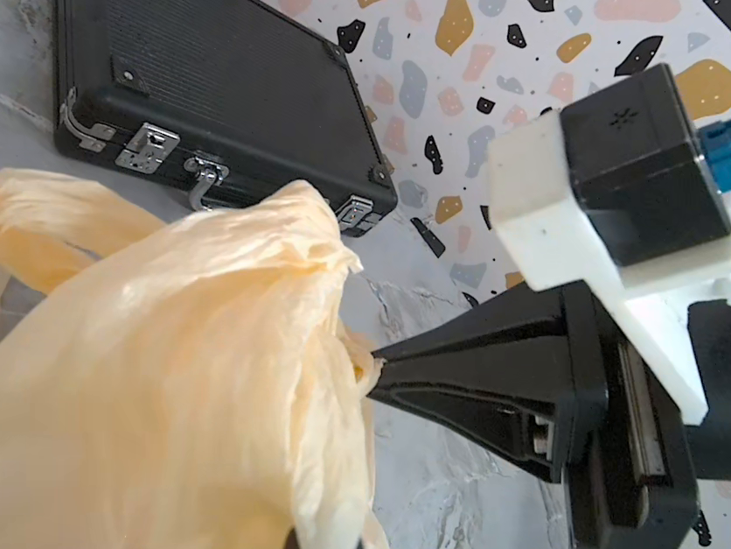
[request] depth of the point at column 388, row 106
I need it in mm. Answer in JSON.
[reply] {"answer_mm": 712}
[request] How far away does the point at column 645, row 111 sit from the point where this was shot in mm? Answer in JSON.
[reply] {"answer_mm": 127}
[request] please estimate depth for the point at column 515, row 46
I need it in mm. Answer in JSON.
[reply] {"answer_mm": 632}
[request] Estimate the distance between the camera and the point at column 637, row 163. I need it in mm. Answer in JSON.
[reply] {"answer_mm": 121}
